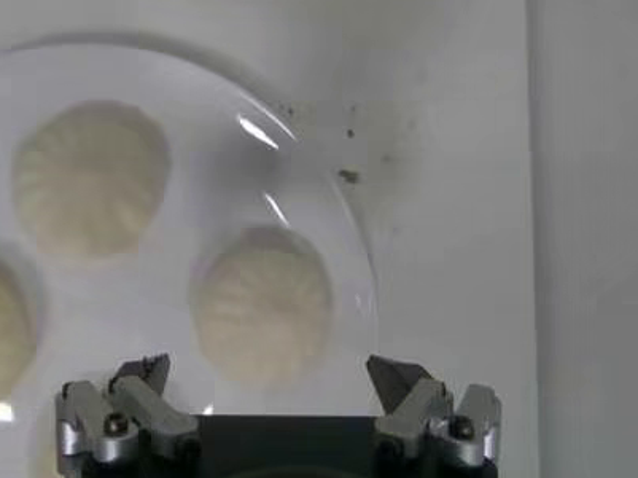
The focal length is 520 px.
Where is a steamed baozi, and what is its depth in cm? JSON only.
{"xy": [261, 305], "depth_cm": 32.1}
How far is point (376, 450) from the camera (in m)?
0.153
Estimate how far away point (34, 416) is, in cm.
28.5
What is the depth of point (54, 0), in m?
0.308
